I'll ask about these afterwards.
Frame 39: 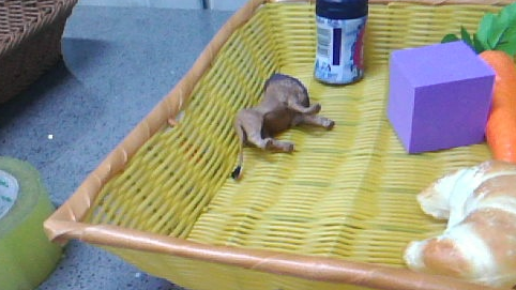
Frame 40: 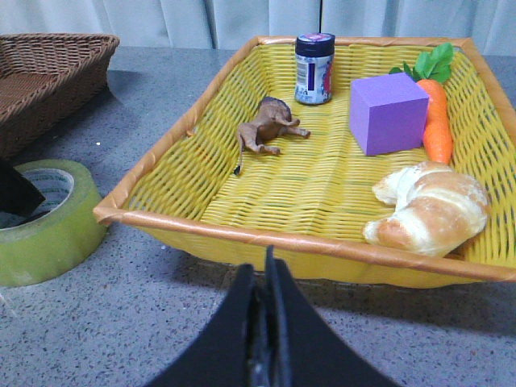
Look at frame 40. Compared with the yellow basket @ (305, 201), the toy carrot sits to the right in the photo.
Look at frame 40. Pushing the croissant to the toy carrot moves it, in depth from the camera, farther
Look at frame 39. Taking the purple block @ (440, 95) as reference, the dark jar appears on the left side in the photo.
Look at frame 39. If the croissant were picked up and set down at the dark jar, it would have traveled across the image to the left.
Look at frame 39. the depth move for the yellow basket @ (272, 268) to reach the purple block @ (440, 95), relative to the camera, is farther
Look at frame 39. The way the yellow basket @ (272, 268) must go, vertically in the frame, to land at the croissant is up.
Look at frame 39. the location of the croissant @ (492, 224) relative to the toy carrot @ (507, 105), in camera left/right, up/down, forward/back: 7.0 cm to the left, 8.7 cm down and 13.3 cm back
